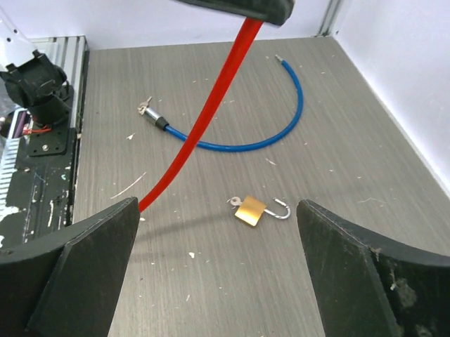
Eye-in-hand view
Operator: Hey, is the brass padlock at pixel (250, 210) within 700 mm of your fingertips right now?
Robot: yes
